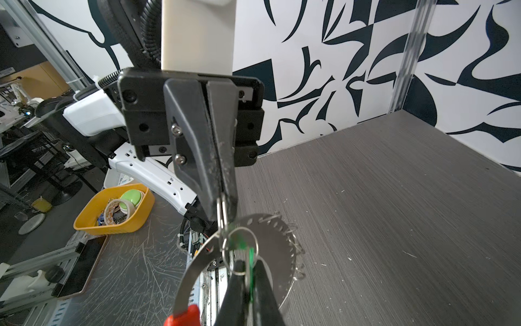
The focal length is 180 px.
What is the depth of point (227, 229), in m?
0.082
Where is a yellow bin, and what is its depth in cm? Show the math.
Pixel: (85, 222)
Endpoints: (80, 212), (152, 206)
Span in pixels = sqrt((152 - 80)^2 + (212 - 206)^2) = 72 px
True span ≈ 25.6 cm
Depth = focal length * true span / span in pixels = 180 * 25.6 / 72 = 64.0 cm
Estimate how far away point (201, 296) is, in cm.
42.2
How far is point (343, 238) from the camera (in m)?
0.434
